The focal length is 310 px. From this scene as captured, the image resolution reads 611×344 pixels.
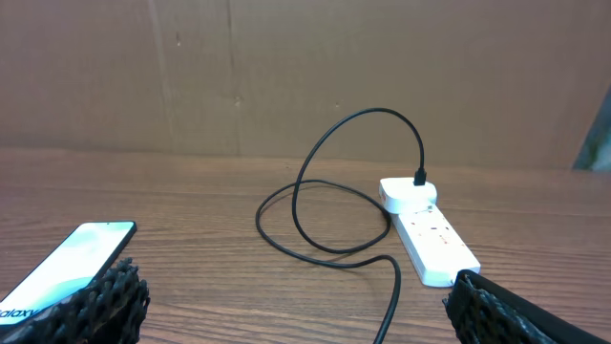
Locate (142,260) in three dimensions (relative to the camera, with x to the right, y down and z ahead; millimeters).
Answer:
(-189, 106, 363)

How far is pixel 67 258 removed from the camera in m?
0.35

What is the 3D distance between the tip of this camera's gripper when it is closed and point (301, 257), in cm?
27.9

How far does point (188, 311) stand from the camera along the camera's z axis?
29.9cm

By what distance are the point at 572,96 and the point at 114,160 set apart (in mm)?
858

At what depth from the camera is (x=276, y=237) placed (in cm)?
40.2

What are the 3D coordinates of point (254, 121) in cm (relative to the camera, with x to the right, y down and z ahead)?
(-9.5, -9.6, 61.1)

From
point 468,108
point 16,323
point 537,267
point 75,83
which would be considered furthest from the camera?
point 75,83

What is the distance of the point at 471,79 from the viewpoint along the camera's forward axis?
53.6 cm

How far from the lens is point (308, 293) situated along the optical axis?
320mm

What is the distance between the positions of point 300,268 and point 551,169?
21.36 inches

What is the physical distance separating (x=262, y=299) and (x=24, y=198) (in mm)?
446

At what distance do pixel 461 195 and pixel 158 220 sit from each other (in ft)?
1.52

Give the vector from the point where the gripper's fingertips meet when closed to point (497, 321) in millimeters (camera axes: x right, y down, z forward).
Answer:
(48, 2, -20)

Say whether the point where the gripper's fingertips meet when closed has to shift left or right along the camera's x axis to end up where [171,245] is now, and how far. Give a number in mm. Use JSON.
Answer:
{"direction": "left", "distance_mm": 165}

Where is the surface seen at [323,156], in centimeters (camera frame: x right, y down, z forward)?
(4.1, -2.9, 62.7)

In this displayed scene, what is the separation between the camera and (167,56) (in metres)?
0.57

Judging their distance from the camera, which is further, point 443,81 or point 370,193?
point 443,81

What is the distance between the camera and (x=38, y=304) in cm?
29.6

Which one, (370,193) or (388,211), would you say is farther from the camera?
(370,193)

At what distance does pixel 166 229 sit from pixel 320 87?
13.86 inches

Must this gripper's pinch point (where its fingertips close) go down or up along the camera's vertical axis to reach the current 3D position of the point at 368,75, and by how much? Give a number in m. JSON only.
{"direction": "up", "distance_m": 0.205}

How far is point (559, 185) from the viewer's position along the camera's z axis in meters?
0.53

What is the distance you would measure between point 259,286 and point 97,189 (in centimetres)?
36.0

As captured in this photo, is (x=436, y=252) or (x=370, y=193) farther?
(x=370, y=193)

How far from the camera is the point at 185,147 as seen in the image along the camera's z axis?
0.65 meters

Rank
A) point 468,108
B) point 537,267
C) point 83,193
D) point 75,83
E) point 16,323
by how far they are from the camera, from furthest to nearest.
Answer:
1. point 75,83
2. point 468,108
3. point 83,193
4. point 537,267
5. point 16,323
